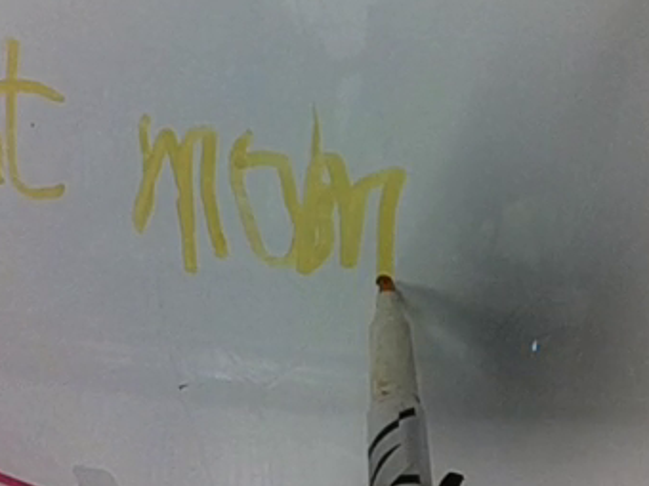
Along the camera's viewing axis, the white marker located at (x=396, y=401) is 11 cm out.
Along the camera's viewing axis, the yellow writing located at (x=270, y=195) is 14 cm out.
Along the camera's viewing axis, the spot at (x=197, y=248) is 15 cm out.
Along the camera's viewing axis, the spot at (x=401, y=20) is 11 cm out.
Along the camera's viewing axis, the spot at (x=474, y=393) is 16 cm out.
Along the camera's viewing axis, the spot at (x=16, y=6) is 13 cm out.
